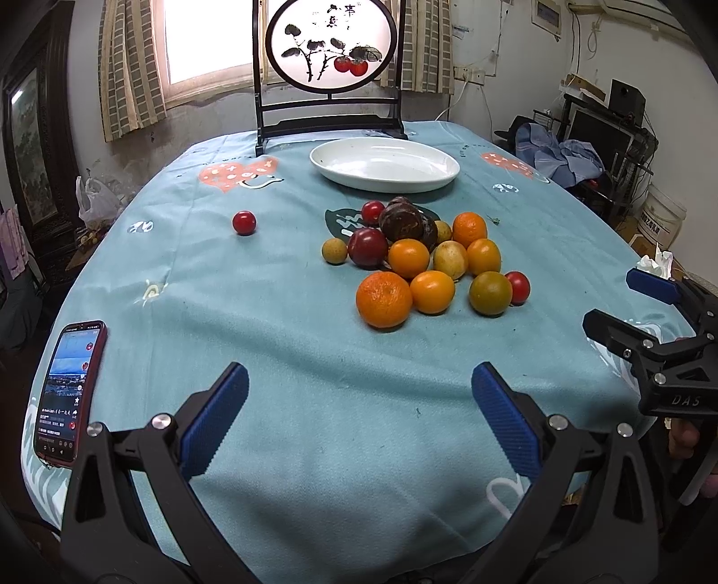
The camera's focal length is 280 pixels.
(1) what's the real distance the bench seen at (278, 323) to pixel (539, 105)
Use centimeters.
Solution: 181.5 cm
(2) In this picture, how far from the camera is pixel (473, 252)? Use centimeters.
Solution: 25.2 cm
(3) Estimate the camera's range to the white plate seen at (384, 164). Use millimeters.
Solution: 474 mm
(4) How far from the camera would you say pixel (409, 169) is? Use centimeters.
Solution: 46.6 cm
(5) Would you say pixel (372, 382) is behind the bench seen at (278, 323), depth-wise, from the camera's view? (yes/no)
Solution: No
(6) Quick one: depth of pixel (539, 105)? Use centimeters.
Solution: 111.4 cm
